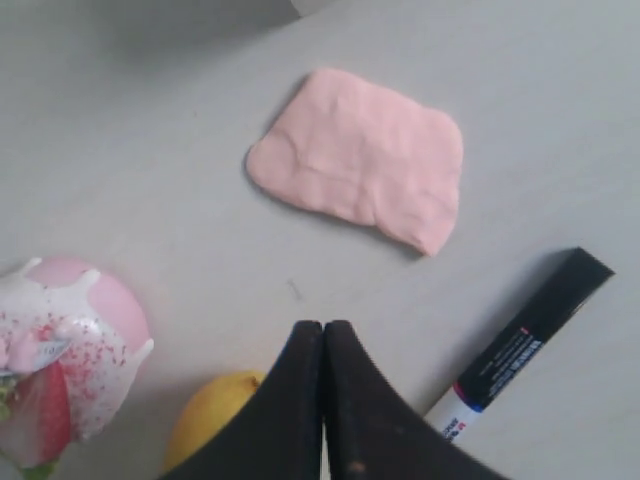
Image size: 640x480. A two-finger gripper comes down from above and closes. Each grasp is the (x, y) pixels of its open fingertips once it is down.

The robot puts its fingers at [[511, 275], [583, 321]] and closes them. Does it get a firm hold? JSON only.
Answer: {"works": true}

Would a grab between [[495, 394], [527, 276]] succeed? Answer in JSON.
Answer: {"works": false, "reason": "slips"}

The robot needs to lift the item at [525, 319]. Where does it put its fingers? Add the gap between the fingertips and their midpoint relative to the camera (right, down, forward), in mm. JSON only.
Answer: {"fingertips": [[474, 316], [542, 362]], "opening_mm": 36, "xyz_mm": [79, 49, 205]}

